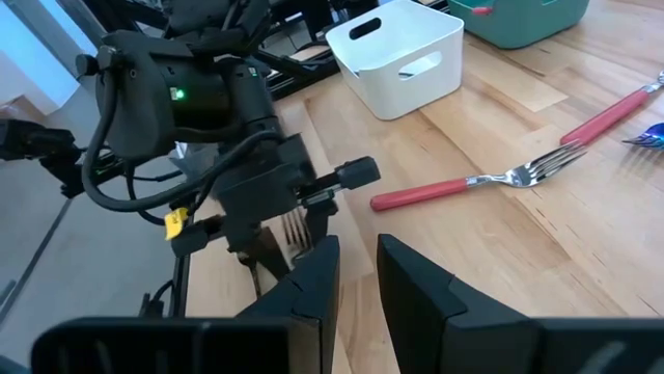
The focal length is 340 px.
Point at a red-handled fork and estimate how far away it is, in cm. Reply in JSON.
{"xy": [526, 176], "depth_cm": 31.2}
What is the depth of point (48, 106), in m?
4.394
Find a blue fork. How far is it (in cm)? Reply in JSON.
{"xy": [651, 139], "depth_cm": 28.9}
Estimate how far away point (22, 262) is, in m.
2.257
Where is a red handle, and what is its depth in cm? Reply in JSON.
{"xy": [586, 133], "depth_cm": 31.8}
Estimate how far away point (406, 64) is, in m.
0.400
